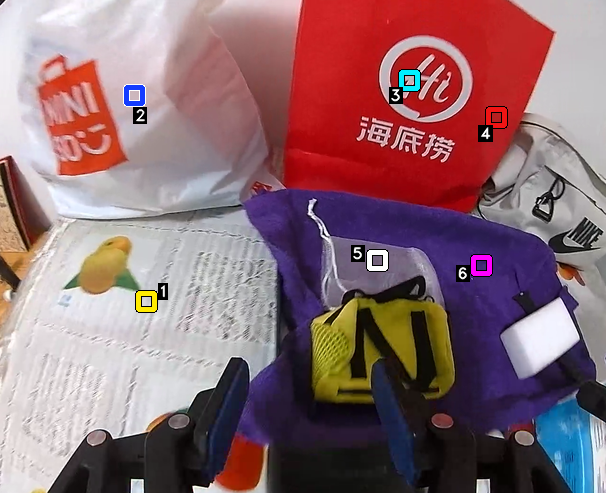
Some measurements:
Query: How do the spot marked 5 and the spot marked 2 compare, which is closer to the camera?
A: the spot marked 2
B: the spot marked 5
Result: A
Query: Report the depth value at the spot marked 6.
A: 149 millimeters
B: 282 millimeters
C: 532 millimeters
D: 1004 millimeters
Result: B
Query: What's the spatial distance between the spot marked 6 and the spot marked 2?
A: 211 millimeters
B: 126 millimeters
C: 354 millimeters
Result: C
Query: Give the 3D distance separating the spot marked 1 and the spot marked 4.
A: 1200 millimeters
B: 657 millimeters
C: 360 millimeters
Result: C
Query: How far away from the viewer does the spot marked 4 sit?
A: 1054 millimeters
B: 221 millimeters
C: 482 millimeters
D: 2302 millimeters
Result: B
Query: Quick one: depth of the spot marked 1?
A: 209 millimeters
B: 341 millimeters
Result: A
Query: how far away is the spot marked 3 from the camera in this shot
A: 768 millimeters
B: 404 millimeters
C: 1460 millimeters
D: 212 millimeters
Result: D
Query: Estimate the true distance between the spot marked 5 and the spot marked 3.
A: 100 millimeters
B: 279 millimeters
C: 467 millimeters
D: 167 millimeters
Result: D
